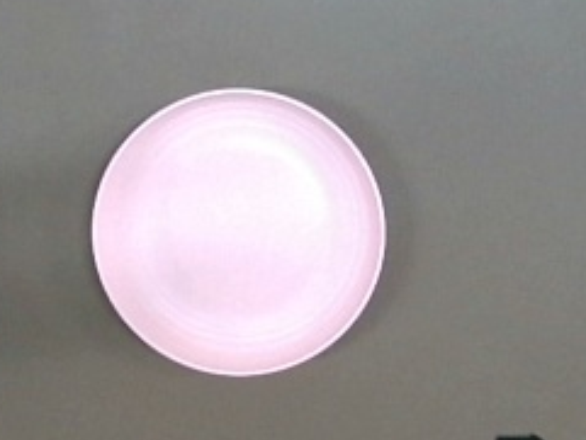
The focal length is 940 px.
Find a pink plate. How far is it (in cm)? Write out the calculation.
Position in the image: (239, 232)
Endpoints: (91, 232), (385, 232)
Size in the image = 385 - 91 = 294 px
Real size ~ 20.0 cm
Distance = focal length * real size / size in the image = 940 * 20.0 / 294 = 63.9 cm
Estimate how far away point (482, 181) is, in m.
0.657
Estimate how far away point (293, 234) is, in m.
0.653
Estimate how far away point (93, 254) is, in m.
0.664
